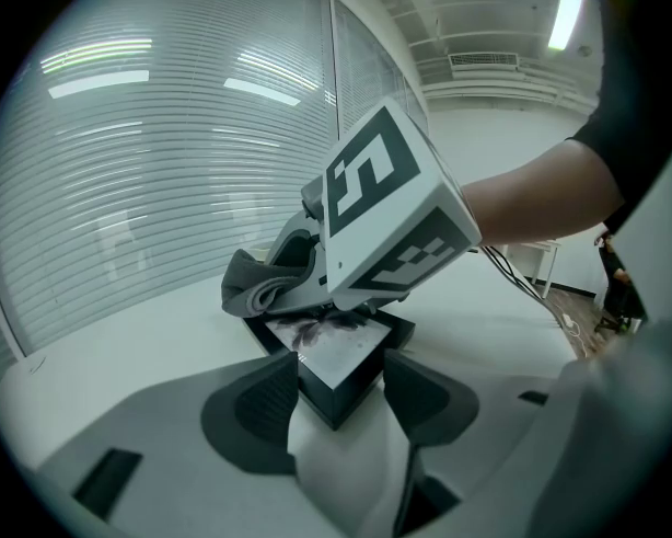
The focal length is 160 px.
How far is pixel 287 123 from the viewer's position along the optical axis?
1.309 feet

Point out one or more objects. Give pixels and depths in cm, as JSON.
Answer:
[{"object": "cloth", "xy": [257, 287], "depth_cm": 14.2}]

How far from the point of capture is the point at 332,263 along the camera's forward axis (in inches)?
2.96

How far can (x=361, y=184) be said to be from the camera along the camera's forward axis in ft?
0.21

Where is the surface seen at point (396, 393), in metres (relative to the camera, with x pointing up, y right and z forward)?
(-0.068, 0.033, 0.075)

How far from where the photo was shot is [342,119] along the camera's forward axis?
546 mm

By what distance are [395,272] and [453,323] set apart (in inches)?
6.97

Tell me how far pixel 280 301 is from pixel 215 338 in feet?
0.34

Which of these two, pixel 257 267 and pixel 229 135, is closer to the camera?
pixel 257 267

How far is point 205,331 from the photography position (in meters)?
0.17

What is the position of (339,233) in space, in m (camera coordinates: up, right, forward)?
(0.016, 0.002, 0.074)

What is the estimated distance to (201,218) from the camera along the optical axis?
313mm

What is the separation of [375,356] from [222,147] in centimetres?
50.7

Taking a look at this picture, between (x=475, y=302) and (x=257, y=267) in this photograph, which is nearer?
(x=257, y=267)

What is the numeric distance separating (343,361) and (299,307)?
0.06 meters

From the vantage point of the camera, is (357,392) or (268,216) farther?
(268,216)

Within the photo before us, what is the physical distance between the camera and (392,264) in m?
0.06

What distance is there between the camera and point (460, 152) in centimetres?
147.5
